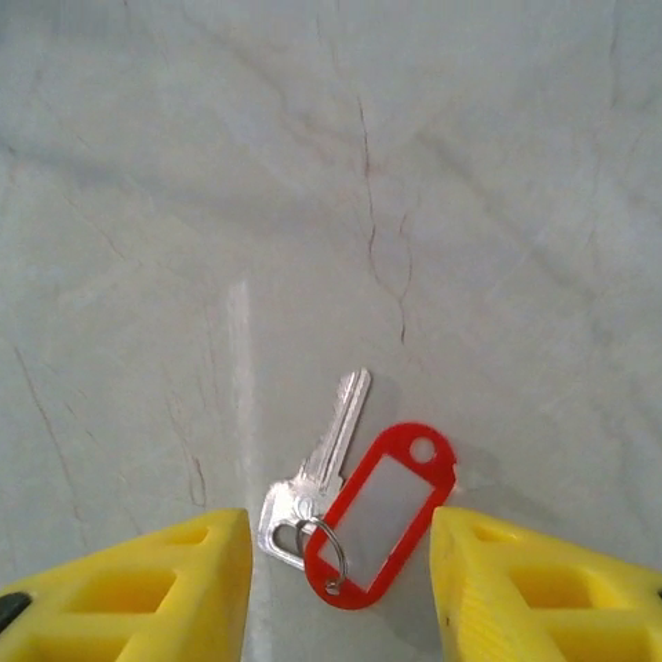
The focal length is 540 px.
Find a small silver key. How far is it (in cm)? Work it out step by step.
Pixel: (293, 499)
Opposite edges: (273, 555), (361, 368)
Size in pixels = sqrt((361 - 273)^2 + (555 - 368)^2) = 207 px
Real size ≈ 5.3 cm
Distance = focal length * real size / size in pixels = 540 * 5.3 / 207 = 13.8 cm
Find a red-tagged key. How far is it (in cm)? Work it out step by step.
Pixel: (375, 520)
Opposite edges: (321, 598), (436, 431)
Size in pixels = sqrt((436 - 321)^2 + (598 - 431)^2) = 203 px
Real size ≈ 4.9 cm
Distance = focal length * real size / size in pixels = 540 * 4.9 / 203 = 13.0 cm
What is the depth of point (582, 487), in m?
0.12
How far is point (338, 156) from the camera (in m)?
0.16
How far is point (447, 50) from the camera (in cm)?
15.8
